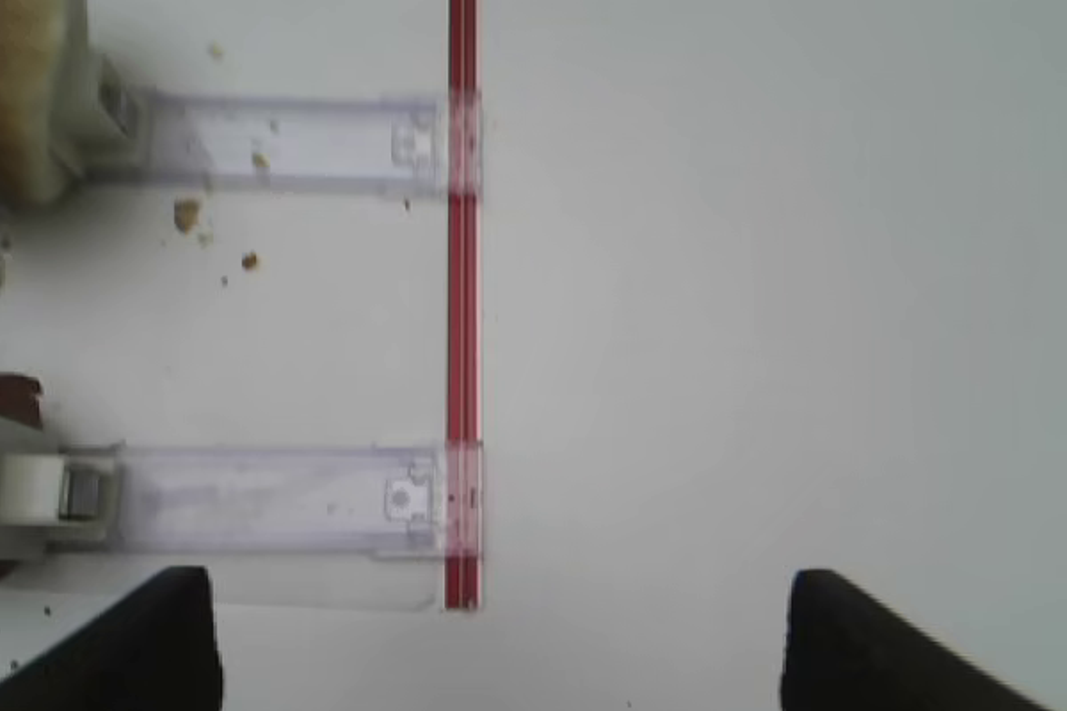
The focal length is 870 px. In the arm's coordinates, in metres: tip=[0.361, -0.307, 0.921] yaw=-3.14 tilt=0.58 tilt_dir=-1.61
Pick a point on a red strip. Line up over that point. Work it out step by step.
Red strip: at (465, 575)
Where the gripper would land: (481, 598)
Offset right in the image ≈ -0.006 m
Offset up in the image ≈ 0.007 m
Image right, in the arm's axes = (cos(yaw), sin(yaw)) = (cos(-3.14), sin(-3.14)) = (-1.000, -0.002)
Image up, in the arm's axes = (-sin(yaw), cos(yaw)) = (0.002, -1.000)
Move = offset right × image right + offset up × image up = -0.006 × (-1.000, -0.002) + 0.007 × (0.002, -1.000) = (0.006, -0.007) m
New position = tip + move = (0.361, -0.307) + (0.006, -0.007) = (0.367, -0.314) m
Distance to move = √(0.006² + (-0.007)²) = 0.009 m
Lined up before moving (within 0.02 m)? 0.009 < 0.02, so yes
